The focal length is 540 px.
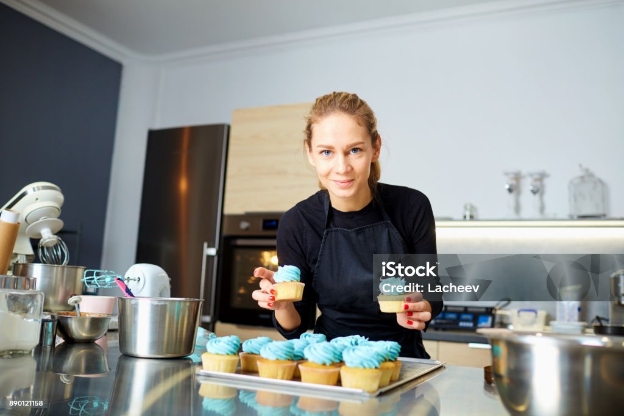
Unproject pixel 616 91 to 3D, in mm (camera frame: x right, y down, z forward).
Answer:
(1743, -667, 3070)

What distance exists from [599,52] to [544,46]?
0.31 meters

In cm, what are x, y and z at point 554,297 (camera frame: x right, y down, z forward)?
(139, 51, 308)

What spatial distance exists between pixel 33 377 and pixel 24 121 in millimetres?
3157

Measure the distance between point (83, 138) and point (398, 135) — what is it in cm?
231

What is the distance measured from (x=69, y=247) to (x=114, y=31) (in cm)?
161

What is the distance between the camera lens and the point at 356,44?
381cm

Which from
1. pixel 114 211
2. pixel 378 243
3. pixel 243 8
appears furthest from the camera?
pixel 114 211

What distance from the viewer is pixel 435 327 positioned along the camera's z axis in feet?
9.30

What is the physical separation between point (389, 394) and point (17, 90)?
3531 millimetres

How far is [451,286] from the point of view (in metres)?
3.24

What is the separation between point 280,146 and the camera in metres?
3.44

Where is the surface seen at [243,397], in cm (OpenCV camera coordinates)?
(-10, 28, 80)

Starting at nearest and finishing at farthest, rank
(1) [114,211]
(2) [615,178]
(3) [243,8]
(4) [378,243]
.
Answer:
(4) [378,243], (2) [615,178], (3) [243,8], (1) [114,211]

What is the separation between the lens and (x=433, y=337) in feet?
9.02

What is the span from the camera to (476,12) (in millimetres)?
3396

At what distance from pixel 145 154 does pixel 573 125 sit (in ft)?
10.1

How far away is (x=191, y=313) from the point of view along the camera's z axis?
116cm

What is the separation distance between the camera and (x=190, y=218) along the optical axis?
3.60 metres

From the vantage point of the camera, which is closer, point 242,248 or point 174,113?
point 242,248

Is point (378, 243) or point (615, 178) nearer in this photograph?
point (378, 243)

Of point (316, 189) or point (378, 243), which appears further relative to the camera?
point (316, 189)

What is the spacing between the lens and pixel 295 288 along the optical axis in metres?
1.27
